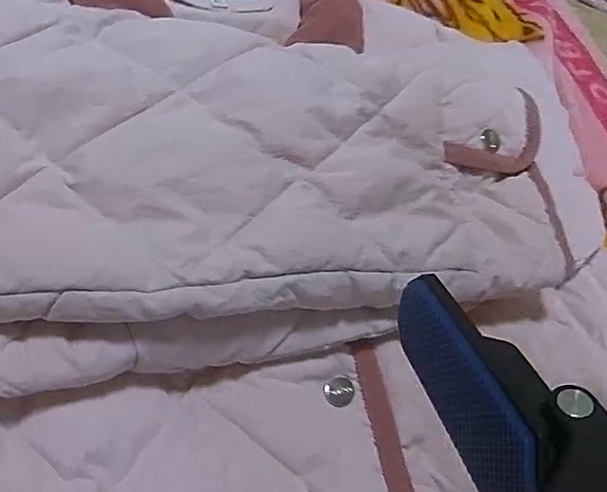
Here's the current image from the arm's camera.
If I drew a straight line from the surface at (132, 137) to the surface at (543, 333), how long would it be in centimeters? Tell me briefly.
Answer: Looks like 26.8 cm.
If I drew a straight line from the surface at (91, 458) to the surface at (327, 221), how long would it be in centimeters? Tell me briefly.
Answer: Looks like 14.0 cm.
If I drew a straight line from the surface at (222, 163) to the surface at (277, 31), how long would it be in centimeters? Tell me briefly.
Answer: Looks like 19.3 cm.
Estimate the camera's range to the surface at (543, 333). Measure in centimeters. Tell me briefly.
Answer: Around 32.8 cm.
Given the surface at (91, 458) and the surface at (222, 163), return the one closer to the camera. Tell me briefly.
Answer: The surface at (91, 458) is the nearer one.
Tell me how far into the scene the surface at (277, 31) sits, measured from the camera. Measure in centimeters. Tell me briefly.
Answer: Looks like 38.6 cm.
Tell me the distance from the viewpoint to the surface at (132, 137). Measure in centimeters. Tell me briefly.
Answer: About 22.8 cm from the camera.
